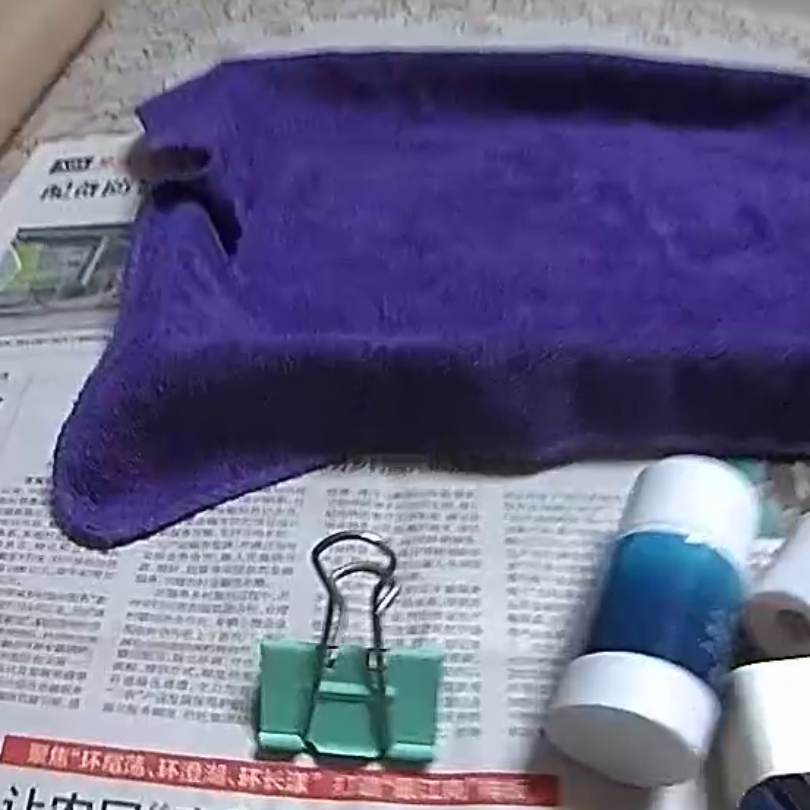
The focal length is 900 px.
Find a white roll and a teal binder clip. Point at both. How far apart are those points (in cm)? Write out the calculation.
White roll: at (809, 607), depth: about 19.6 cm
Teal binder clip: at (328, 699), depth: about 20.2 cm
Gap in the image plane: about 11.6 cm
Depth gap = 20.2 - 19.6 = 0.6 cm
Total distance = sqrt(gap in the image plane^2 + depth gap^2) = sqrt(11.6^2 + 0.6^2) = 11.6 cm
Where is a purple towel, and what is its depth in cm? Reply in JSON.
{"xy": [500, 262], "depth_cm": 31.1}
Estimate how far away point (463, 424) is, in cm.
24.6
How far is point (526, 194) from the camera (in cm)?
33.9
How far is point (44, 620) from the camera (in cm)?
23.0
